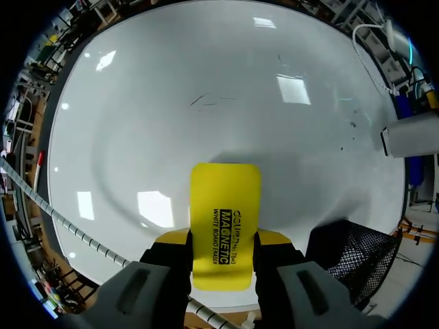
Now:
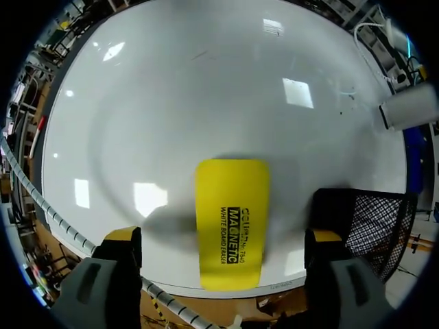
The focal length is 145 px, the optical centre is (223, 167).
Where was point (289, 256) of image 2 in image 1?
hidden
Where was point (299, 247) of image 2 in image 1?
hidden
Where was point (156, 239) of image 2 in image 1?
hidden
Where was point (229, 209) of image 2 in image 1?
moved
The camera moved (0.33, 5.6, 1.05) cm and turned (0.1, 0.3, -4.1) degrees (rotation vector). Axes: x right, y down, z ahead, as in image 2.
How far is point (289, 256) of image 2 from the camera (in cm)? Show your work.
Same point in image 1: hidden, so can't triangulate
Depth ≈ 11.8 cm
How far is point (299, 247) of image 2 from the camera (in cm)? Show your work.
Same point in image 1: hidden, so can't triangulate
Depth ≈ 11.9 cm
